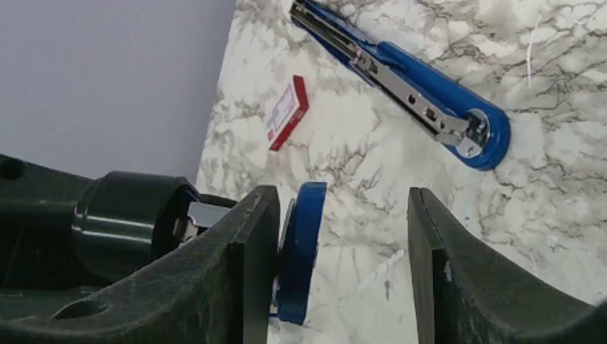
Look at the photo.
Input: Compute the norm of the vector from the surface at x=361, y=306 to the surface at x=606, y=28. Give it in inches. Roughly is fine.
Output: 10 inches
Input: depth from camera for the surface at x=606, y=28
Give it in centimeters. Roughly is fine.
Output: 26 centimeters
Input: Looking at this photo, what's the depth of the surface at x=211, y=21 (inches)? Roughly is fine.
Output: 31 inches
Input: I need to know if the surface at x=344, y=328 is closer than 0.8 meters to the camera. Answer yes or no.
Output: Yes
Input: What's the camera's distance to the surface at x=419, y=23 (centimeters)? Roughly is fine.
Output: 39 centimeters
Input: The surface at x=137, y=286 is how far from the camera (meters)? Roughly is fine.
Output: 0.09 meters
